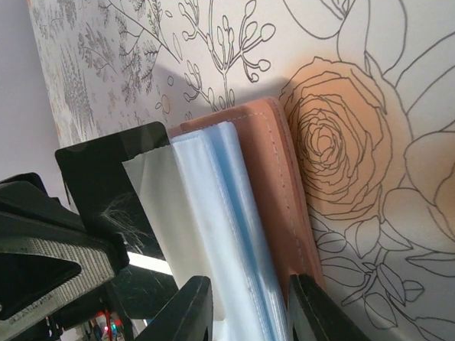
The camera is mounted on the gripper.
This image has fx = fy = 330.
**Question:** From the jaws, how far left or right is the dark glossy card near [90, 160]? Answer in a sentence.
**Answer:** It comes to 69 mm to the left.

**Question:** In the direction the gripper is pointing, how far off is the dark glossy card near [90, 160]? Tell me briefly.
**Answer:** 51 mm along the approach axis.

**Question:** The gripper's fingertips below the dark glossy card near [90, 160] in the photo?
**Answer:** Yes.

